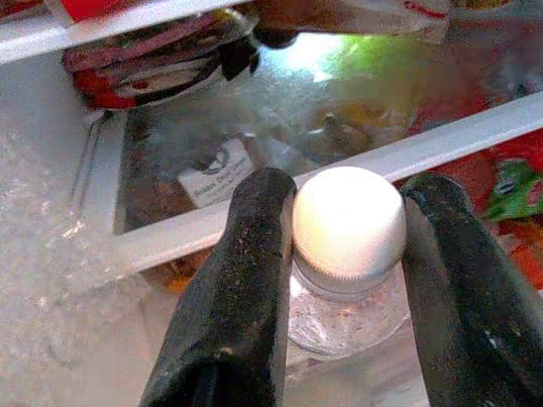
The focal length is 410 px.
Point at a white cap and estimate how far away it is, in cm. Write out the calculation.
Location: (348, 223)
Edges: (349, 167), (349, 292)
Span in the image = 292 - 167 = 125 px
Actual span ≈ 2.9 cm
Distance = focal length * actual span / span in the image = 410 * 2.9 / 125 = 9.5 cm
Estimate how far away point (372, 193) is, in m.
0.094
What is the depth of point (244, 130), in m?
0.281
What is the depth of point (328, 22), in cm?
26.8
